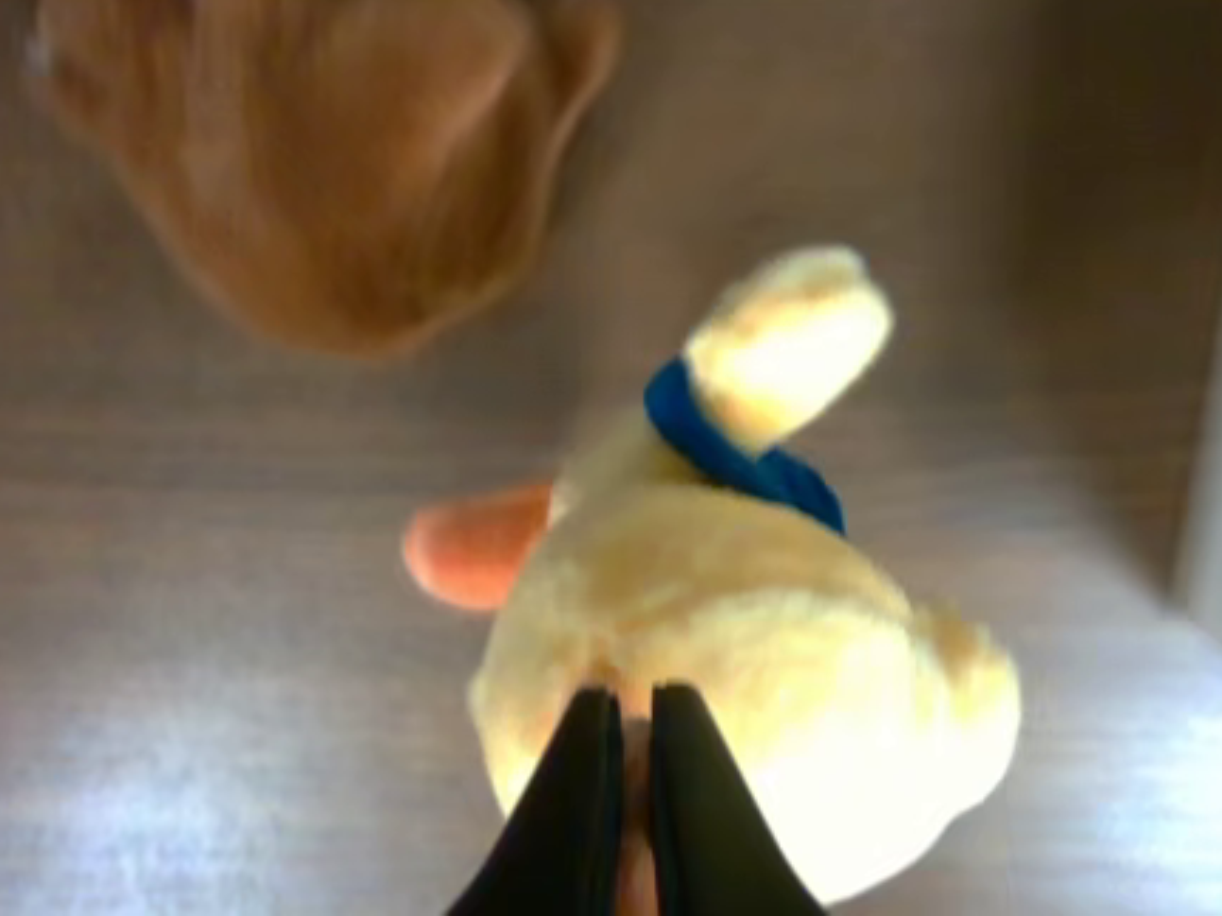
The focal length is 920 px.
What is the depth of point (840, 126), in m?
0.238
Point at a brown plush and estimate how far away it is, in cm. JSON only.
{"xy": [318, 89], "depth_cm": 16.3}
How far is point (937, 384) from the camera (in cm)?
24.7
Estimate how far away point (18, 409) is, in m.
0.264
